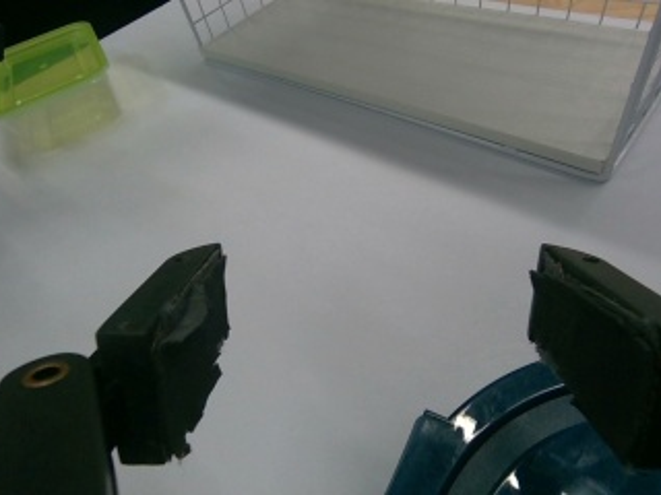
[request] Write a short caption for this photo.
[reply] Gripper over a white tabletop
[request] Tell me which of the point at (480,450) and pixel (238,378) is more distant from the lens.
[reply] pixel (238,378)
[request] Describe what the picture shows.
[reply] Two worn black gripper fingers reach over a white surface with a glossy dark blue object, a container with a green lid and a white wire basket.
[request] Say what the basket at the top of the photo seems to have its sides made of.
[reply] Its sides seem to be made of white wire.
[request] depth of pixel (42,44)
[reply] 18.3 inches
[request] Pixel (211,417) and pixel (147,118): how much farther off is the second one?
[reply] 7.6 inches
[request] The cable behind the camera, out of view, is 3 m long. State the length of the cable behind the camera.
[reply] The cable behind the camera is 3 m long.
